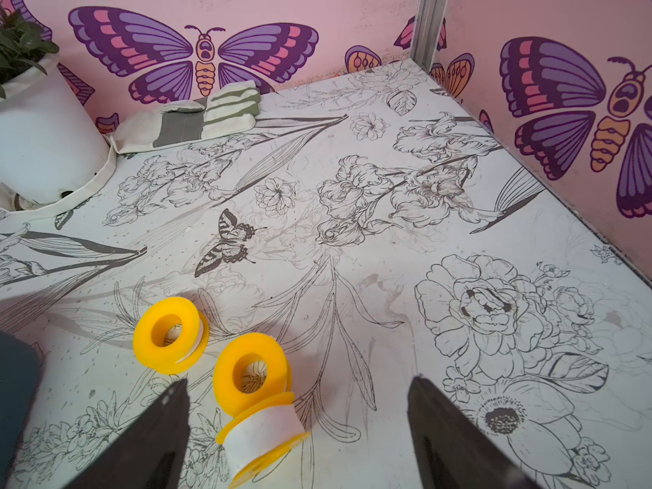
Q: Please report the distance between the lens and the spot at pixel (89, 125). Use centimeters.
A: 35.8 cm.
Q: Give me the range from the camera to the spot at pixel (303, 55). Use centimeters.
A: 49.7 cm.
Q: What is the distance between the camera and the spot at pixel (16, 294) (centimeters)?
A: 28.0 cm.
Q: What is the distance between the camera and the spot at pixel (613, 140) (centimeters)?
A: 31.3 cm.
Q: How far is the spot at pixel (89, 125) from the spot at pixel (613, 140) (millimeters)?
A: 637 mm.
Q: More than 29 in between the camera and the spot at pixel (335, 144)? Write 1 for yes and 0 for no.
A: 0
